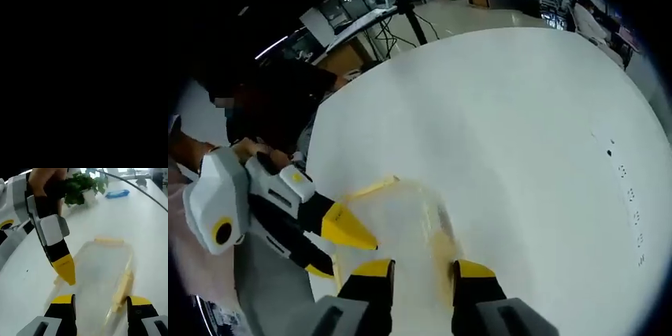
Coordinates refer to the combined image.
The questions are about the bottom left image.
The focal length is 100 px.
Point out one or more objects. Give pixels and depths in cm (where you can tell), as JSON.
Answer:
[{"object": "clear plastic food container", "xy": [99, 287]}, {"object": "white desk", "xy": [164, 247], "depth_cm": 17.7}]

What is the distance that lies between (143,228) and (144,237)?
4.7cm

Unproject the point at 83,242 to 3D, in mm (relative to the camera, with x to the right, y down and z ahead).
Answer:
(-3, -33, 336)

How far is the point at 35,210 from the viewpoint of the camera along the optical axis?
97 mm

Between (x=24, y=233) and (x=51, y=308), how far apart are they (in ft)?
9.36

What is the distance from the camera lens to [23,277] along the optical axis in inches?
14.38

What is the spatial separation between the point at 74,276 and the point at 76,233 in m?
0.30

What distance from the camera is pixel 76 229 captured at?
43.3cm

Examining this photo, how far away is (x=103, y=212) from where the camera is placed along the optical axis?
45.0 centimetres

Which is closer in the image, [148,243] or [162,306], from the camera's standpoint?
[162,306]

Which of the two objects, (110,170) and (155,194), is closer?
(155,194)

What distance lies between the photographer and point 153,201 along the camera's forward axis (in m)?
0.36

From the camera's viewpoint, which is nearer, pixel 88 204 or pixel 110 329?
pixel 110 329

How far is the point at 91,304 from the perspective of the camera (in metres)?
0.18

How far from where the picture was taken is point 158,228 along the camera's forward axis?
0.743ft

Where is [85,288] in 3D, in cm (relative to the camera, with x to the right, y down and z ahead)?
(0.2, 8.3, 20.8)

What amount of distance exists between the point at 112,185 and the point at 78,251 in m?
1.20

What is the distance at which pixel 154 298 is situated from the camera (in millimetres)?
123
